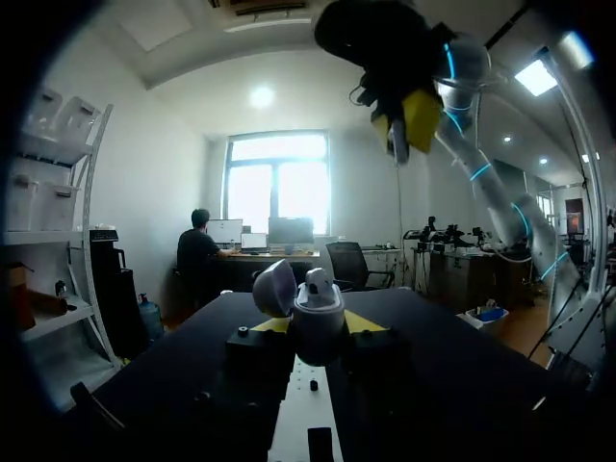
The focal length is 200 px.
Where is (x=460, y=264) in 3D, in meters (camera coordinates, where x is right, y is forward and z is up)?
(1.255, 1.442, -0.252)

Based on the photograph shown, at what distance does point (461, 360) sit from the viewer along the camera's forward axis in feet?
0.721

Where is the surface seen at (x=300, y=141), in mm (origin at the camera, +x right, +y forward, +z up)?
(-255, 2888, 1461)

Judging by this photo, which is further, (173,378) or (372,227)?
(372,227)

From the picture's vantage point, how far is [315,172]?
290.8 cm

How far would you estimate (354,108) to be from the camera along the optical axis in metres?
2.281

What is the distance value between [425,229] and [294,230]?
151.3cm

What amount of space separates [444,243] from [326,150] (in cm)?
210.4

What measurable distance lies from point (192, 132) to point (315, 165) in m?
1.924

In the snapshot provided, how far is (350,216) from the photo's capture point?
2847 millimetres

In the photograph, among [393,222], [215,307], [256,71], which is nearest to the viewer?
[215,307]

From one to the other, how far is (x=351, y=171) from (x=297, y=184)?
32.15 inches

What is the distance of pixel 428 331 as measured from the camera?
1.136 ft

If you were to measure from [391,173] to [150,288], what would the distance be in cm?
348.8

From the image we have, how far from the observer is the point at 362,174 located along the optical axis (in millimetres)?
2858

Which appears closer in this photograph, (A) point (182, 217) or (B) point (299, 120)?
(A) point (182, 217)

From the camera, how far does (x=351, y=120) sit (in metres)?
2.604

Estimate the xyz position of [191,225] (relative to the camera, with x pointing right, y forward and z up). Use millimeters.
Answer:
(-1740, 2407, 135)

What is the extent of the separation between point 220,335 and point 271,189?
8.973 feet

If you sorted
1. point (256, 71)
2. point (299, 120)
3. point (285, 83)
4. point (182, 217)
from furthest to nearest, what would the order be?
point (299, 120), point (182, 217), point (285, 83), point (256, 71)

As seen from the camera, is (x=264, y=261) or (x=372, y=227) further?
(x=372, y=227)

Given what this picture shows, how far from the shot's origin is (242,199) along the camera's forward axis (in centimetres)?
291.3

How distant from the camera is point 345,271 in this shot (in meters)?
1.751
